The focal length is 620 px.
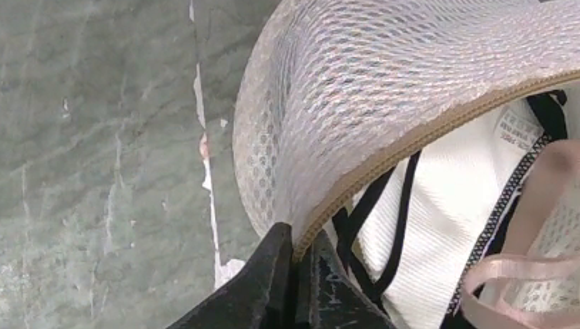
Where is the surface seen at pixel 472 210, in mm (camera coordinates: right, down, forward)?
(75, 19, 246)

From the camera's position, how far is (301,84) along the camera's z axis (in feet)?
0.494

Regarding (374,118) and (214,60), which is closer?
(374,118)

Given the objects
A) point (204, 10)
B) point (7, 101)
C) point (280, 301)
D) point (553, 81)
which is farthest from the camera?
point (204, 10)

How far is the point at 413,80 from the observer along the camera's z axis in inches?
5.07

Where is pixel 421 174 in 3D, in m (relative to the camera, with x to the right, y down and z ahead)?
(0.052, 0.004, 0.242)

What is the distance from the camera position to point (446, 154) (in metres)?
0.243

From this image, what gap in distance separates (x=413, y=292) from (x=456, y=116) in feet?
0.474

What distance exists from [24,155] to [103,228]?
0.039 metres

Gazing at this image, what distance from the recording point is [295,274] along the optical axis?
0.367 ft

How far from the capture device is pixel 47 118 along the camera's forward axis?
0.725 feet

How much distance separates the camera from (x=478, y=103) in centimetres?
11.8

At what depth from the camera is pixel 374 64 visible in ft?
0.451

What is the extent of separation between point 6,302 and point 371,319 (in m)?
0.183

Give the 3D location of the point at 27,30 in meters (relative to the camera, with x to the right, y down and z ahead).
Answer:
(-0.088, -0.045, 0.213)

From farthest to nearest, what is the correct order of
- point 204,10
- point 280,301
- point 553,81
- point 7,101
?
point 204,10 > point 7,101 > point 553,81 > point 280,301

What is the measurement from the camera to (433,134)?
0.118 meters

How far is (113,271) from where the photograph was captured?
0.242 metres

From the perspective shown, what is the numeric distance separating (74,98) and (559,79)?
167 millimetres

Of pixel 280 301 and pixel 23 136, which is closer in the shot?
pixel 280 301

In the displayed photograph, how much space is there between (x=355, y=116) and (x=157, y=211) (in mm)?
134

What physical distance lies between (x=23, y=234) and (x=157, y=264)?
0.051m

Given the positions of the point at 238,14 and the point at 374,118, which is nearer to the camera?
the point at 374,118
